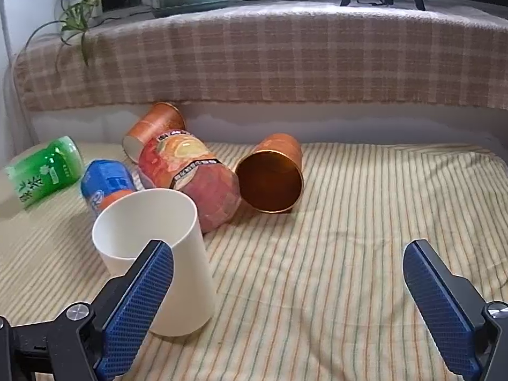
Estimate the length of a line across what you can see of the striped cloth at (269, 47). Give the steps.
Actual size ~ 13.8 cm
Edge pixels: (269, 5), (269, 102)
Apparent size = 102 - 5 = 97 px
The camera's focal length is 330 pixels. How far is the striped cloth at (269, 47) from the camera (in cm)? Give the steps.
Distance = focal length * actual size / apparent size = 330 * 13.8 / 97 = 46.9 cm
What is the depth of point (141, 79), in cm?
48.1
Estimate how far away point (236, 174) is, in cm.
33.4
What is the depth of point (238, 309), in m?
0.24
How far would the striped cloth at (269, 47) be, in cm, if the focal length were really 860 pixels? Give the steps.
Distance = focal length * actual size / apparent size = 860 * 13.8 / 97 = 122.4 cm
